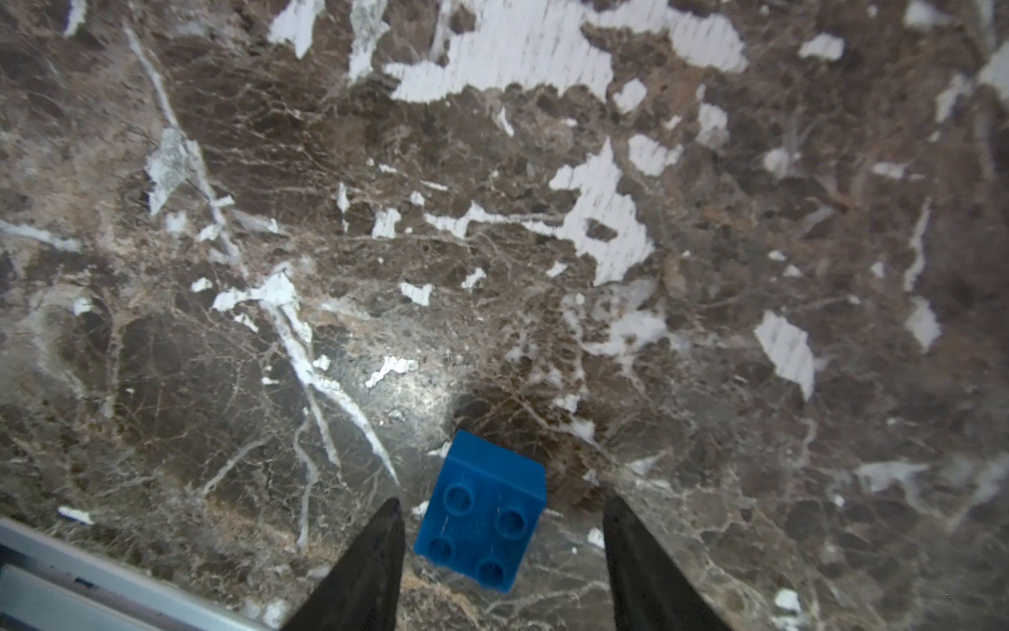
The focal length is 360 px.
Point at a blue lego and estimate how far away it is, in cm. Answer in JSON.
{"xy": [488, 498], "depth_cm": 10.3}
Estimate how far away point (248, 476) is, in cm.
13.3
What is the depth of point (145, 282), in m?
0.13
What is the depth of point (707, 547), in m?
0.12
